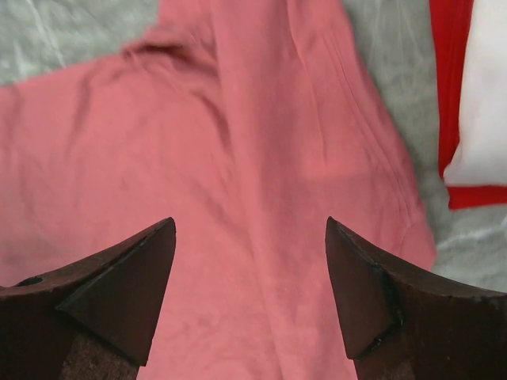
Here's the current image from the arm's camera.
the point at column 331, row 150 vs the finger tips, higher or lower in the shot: Higher.
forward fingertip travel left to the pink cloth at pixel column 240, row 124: 0.110 metres.
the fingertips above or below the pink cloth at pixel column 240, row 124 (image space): Below.
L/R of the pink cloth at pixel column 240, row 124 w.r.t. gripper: Left.
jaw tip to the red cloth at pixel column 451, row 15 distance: 0.163 metres.
